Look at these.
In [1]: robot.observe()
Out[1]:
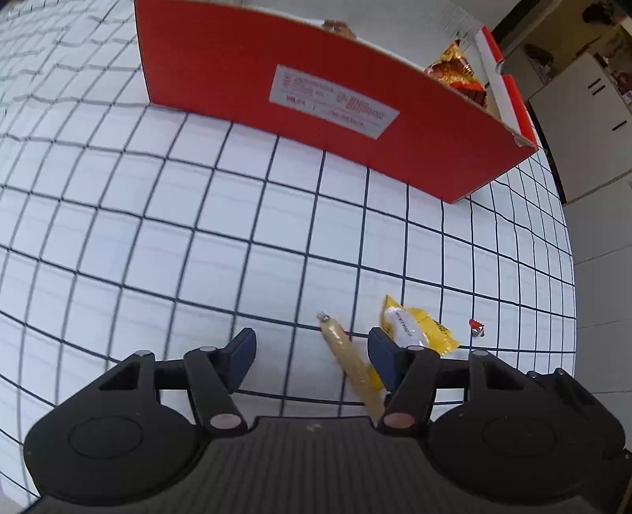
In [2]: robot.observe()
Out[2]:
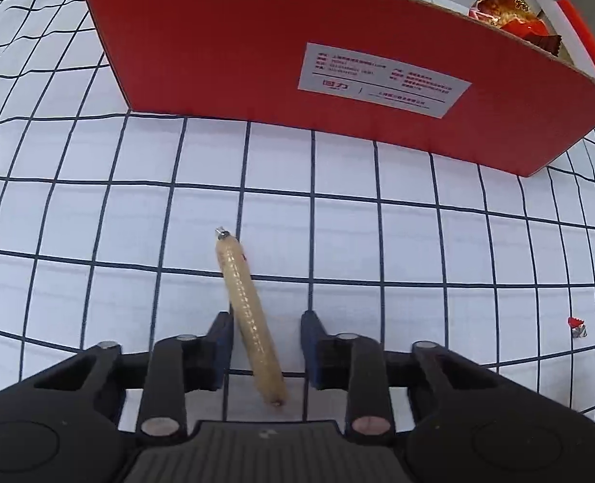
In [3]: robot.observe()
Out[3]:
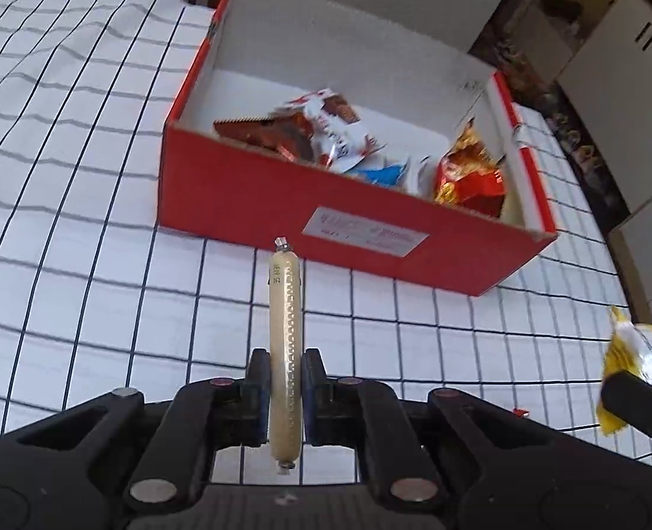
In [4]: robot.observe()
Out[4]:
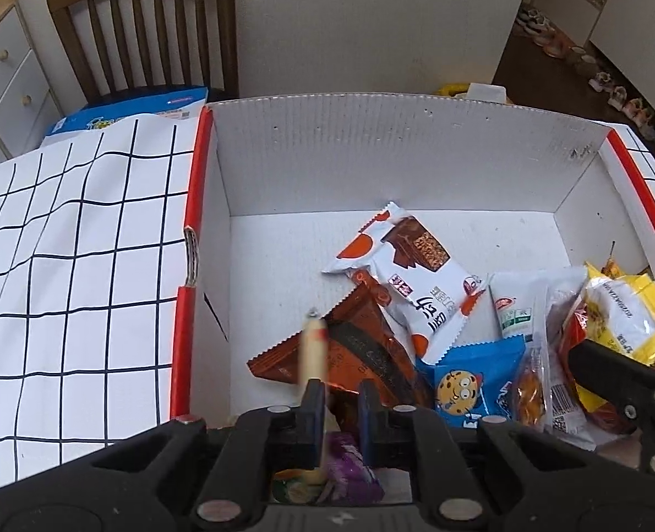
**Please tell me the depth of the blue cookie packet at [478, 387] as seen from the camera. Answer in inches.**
The z-distance from the camera to the blue cookie packet at [478, 387] is 7.8 inches.

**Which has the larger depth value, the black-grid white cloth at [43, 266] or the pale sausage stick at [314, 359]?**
Of the black-grid white cloth at [43, 266] and the pale sausage stick at [314, 359], the camera is farther from the black-grid white cloth.

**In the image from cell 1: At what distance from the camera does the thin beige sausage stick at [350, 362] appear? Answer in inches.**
The camera sees the thin beige sausage stick at [350, 362] at a depth of 6.9 inches.

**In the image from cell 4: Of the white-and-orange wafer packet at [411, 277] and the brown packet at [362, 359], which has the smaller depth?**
Of the white-and-orange wafer packet at [411, 277] and the brown packet at [362, 359], the one in front from the camera's view is the brown packet.

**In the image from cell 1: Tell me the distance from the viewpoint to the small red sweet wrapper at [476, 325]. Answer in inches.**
The z-distance from the camera to the small red sweet wrapper at [476, 325] is 8.7 inches.

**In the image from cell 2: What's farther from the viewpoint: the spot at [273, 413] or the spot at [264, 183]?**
Comparing the spot at [264, 183] and the spot at [273, 413], the more distant object is the spot at [264, 183].

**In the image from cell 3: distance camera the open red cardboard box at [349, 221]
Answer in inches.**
The depth of the open red cardboard box at [349, 221] is 11.1 inches.

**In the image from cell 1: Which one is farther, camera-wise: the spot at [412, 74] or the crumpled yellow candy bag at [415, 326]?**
Of the spot at [412, 74] and the crumpled yellow candy bag at [415, 326], the one with the larger depth is the crumpled yellow candy bag at [415, 326].

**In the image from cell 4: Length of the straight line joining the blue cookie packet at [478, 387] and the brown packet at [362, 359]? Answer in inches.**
The straight-line distance between the blue cookie packet at [478, 387] and the brown packet at [362, 359] is 2.5 inches.

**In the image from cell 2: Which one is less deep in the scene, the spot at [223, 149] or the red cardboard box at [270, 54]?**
Of the spot at [223, 149] and the red cardboard box at [270, 54], the shallower in depth is the red cardboard box at [270, 54].

